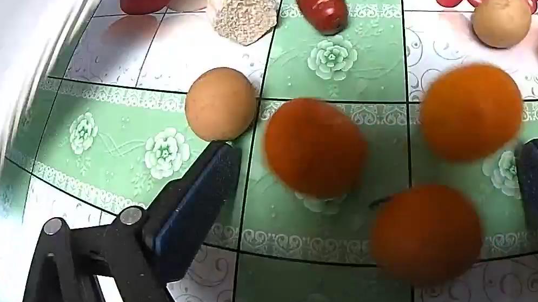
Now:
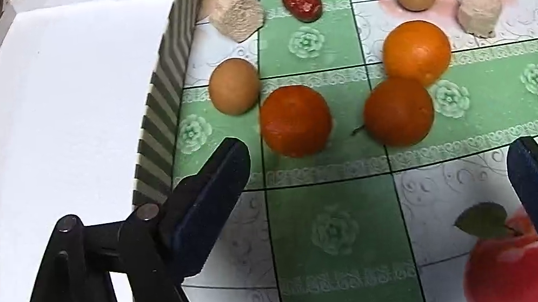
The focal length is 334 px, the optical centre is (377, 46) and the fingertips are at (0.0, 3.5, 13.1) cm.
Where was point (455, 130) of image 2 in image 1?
[513, 216]
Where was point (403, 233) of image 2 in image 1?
out of view
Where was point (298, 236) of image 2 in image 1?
out of view
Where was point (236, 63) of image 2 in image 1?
[226, 75]
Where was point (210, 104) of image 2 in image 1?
[186, 122]
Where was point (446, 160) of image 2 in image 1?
[491, 259]
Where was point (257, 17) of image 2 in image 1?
[268, 15]
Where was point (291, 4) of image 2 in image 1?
[310, 7]
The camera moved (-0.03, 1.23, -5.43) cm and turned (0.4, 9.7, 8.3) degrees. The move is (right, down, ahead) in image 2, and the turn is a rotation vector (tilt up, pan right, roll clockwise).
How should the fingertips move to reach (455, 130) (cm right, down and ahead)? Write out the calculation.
In image 1: (513, 216)
Lens distortion: too large to triangulate
Depth by eye ≈ 15.9 cm
Right of the camera ≈ 3.8 cm
Down from the camera ≈ 4.2 cm
From the fingertips = (right, down, depth) − fingertips = (3.8, 4.2, 15.9) − (0.0, 3.5, 13.1) = (3.8, 0.7, 2.8) cm
If I closed now, would that point be between the fingertips? no
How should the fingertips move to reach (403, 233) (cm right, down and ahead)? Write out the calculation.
In image 1: out of view, so can't triangulate
Depth by eye ≈ 12.7 cm
Right of the camera ≈ 1.1 cm
Down from the camera ≈ 8.0 cm
From the fingertips = (right, down, depth) − fingertips = (1.1, 8.0, 12.7) − (0.0, 3.5, 13.1) = (1.1, 4.5, -0.4) cm
If I closed now, would that point be between the fingertips? no
